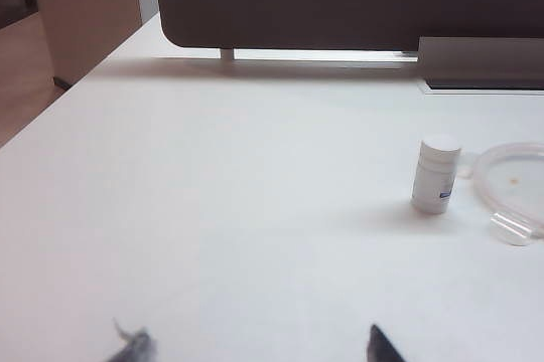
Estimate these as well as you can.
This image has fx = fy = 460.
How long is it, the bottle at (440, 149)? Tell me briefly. Maybe 6.8 cm.
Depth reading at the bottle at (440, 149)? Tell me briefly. About 37.2 cm.
